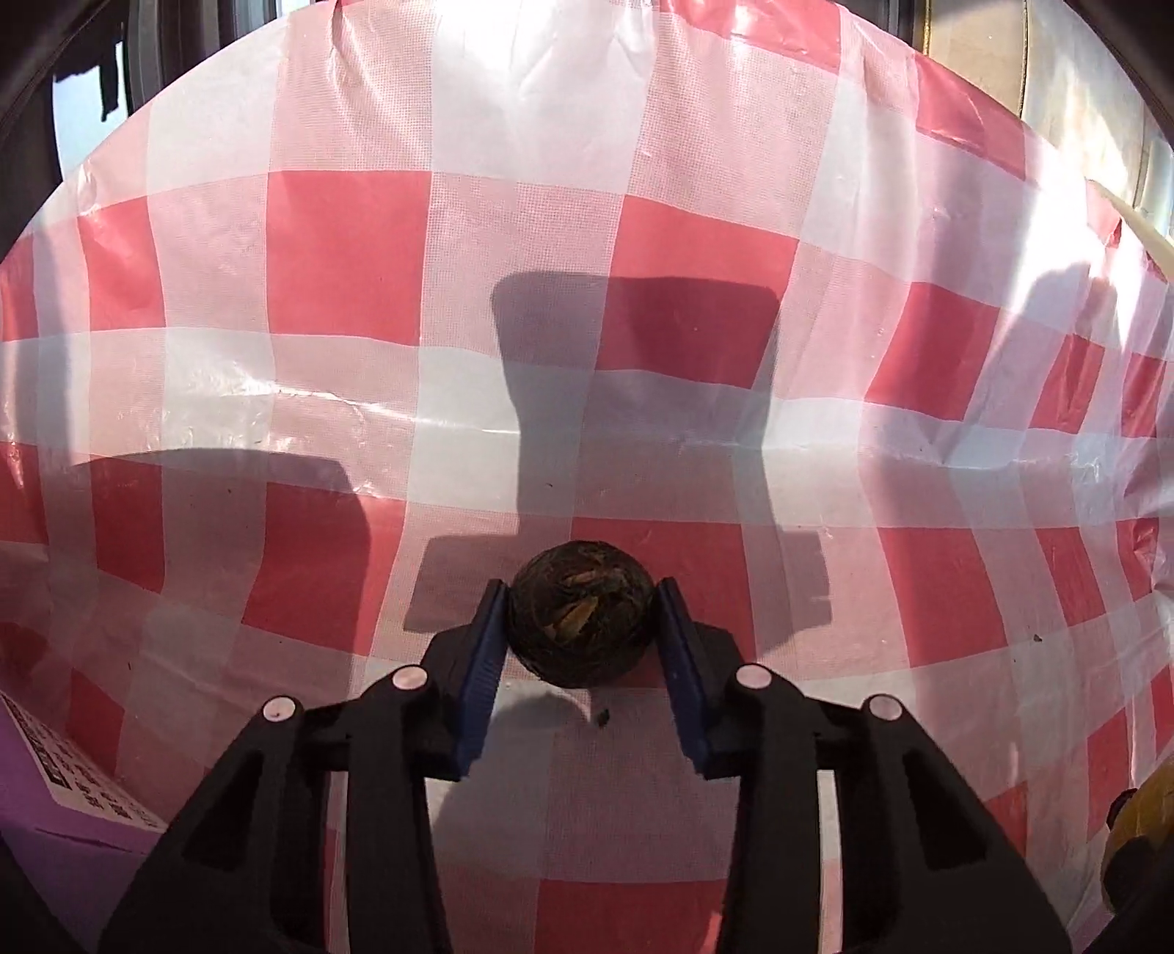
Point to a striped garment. Striped garment not visible
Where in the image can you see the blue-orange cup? Not found
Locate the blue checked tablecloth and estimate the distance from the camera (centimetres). Not in this picture
